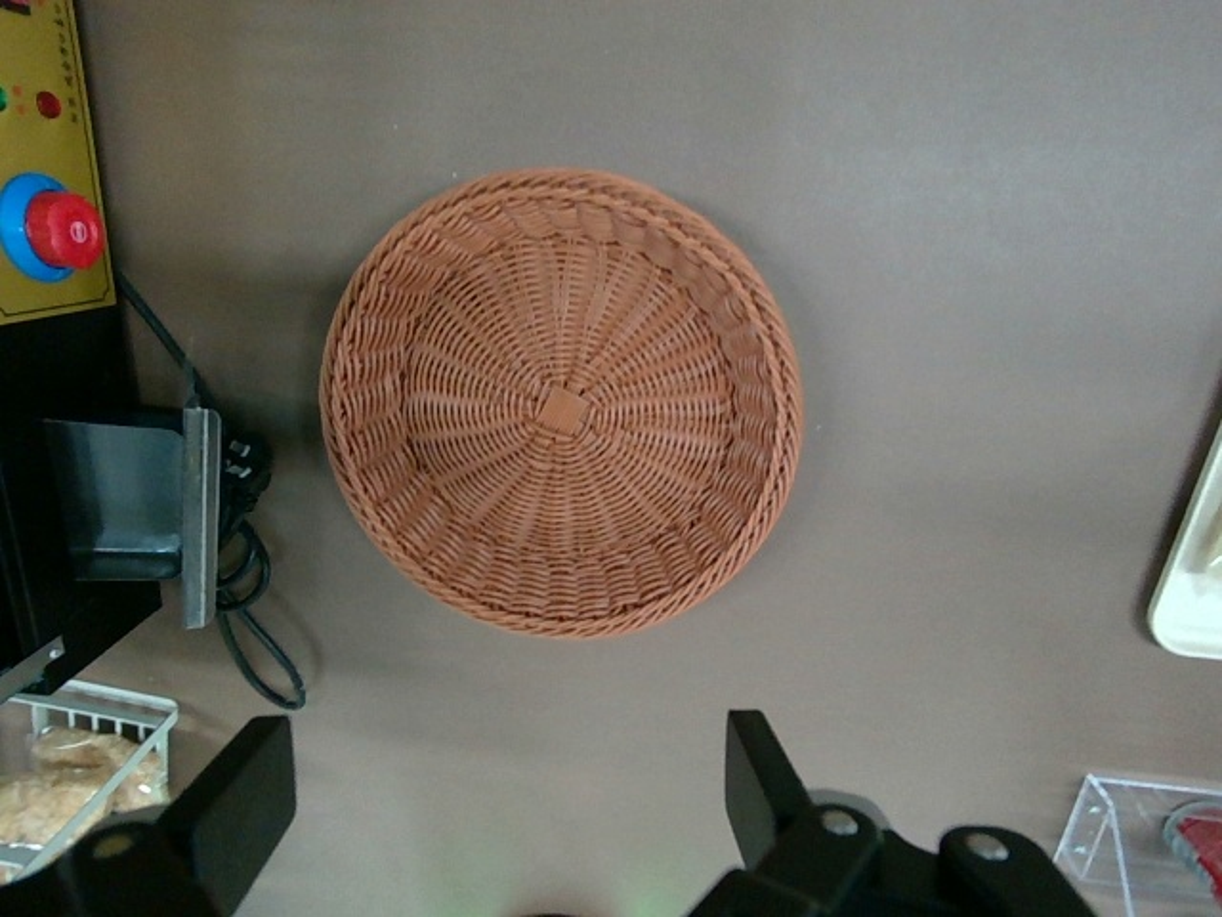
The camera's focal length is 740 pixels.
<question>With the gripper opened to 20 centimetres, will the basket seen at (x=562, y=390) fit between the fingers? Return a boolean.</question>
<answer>false</answer>
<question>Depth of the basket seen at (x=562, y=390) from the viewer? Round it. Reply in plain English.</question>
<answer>The basket seen at (x=562, y=390) lies at roughly 48 centimetres from the camera.</answer>
